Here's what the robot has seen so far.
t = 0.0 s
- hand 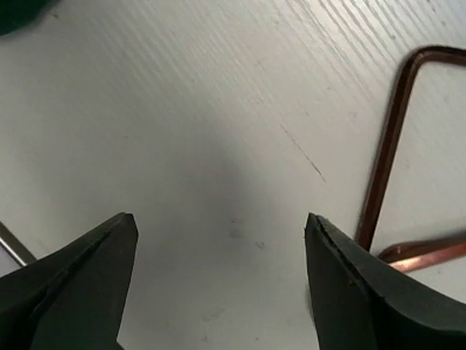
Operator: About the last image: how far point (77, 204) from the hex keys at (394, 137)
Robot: ~6.7 inches
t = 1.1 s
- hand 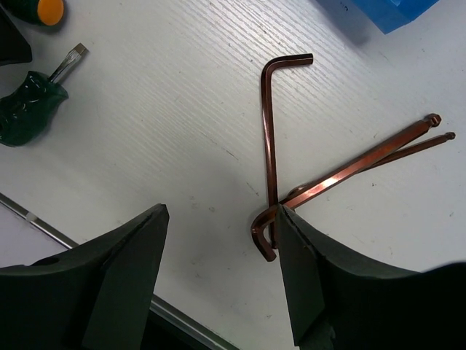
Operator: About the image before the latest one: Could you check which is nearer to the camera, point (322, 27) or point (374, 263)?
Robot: Point (374, 263)
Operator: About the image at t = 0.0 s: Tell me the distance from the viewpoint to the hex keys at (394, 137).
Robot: ~9.0 inches
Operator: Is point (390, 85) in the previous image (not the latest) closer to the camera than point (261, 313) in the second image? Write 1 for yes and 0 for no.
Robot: 1
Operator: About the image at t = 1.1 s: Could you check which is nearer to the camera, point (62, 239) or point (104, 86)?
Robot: Point (104, 86)
